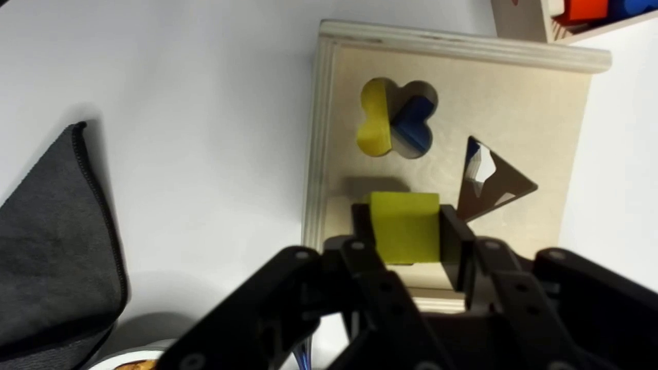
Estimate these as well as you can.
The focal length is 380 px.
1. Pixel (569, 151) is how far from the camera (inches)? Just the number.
7.7
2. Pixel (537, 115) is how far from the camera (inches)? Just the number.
7.4
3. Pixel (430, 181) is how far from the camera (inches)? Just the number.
7.7
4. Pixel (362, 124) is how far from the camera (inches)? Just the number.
7.3
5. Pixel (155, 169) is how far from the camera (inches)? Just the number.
12.3
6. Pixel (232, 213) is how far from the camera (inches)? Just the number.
12.8
